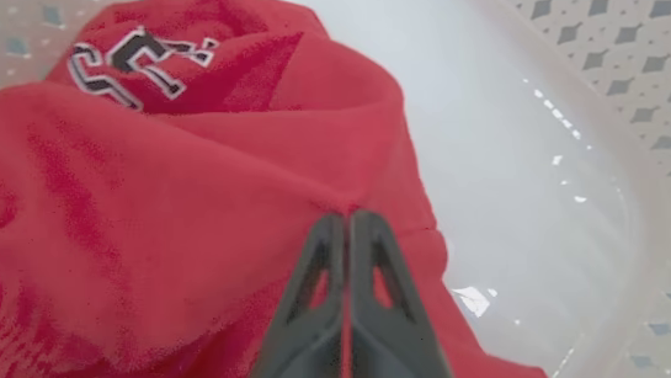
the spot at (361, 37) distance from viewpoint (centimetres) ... 19.9
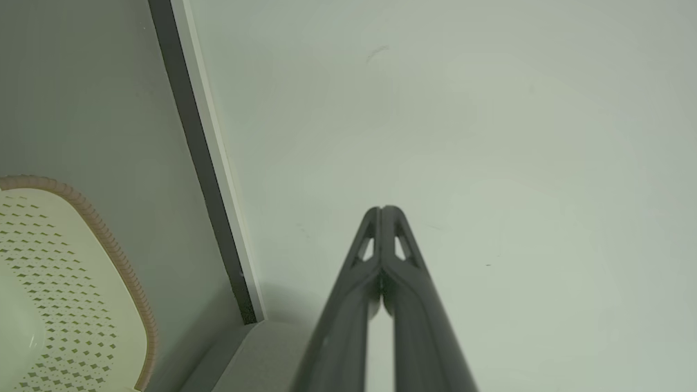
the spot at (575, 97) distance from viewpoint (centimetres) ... 29.4
